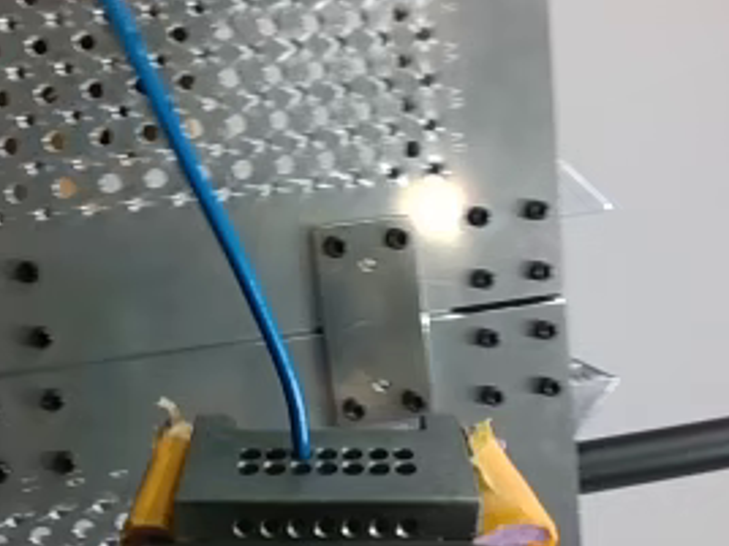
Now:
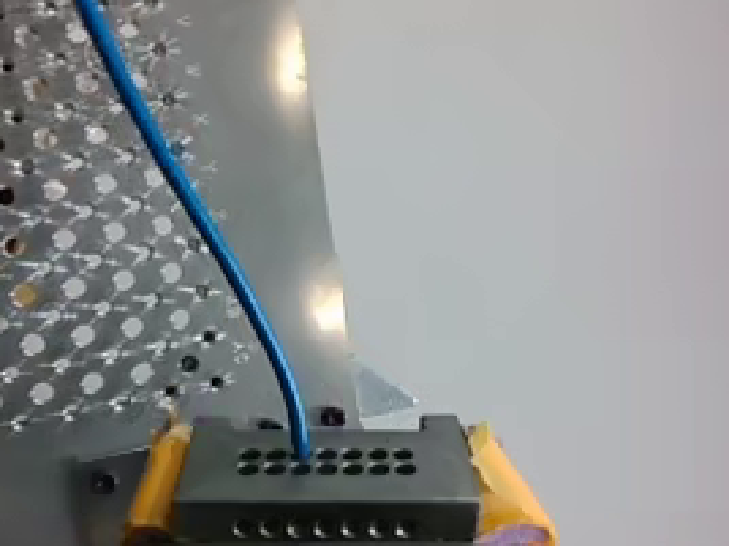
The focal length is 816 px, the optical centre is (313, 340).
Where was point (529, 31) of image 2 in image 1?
out of view
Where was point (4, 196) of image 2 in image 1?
out of view
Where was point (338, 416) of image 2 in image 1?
[541, 210]
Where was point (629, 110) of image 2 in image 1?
out of view
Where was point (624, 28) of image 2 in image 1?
out of view
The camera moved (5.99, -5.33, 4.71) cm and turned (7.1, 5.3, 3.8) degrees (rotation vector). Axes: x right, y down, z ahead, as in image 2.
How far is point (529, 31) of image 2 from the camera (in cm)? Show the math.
In image 1: out of view, so can't triangulate
Depth: about 98.1 cm
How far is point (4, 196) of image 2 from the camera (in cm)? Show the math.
In image 1: out of view, so can't triangulate
Depth: about 32.9 cm
